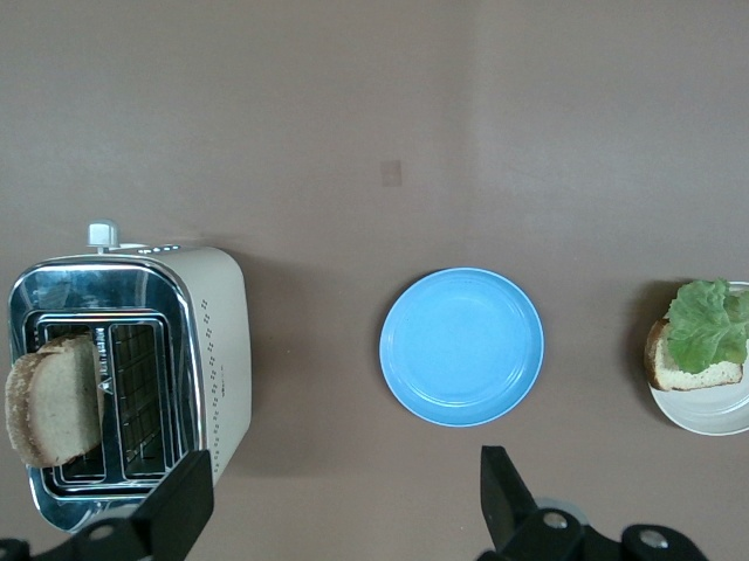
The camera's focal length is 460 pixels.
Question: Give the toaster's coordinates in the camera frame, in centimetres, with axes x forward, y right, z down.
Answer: (42.7, -15.1, 6.2)

